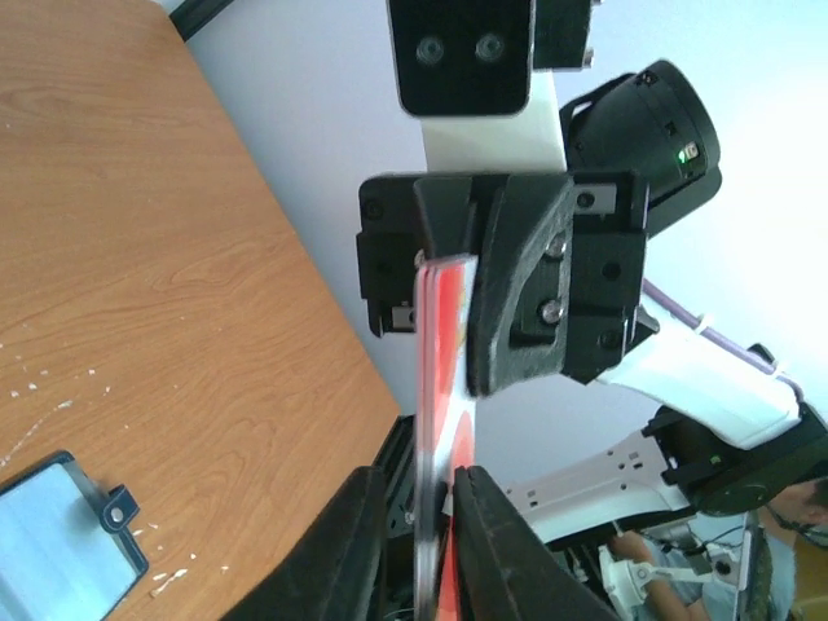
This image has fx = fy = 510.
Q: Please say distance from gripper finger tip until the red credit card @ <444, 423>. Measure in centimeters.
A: 2.0 cm
